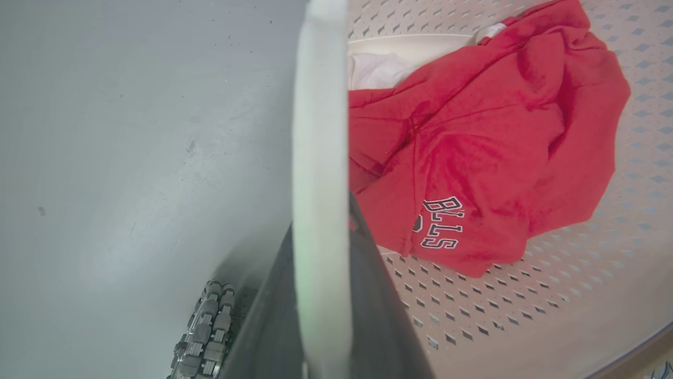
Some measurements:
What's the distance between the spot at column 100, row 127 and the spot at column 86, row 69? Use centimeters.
Estimated: 8.7 cm.

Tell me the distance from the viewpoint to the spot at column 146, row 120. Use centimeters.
The camera is 40.0 cm from the spot at column 146, row 120.

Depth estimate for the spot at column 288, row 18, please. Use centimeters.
It's roughly 40.5 cm from the lens.

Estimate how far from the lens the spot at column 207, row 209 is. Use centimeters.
I'd estimate 43.6 cm.

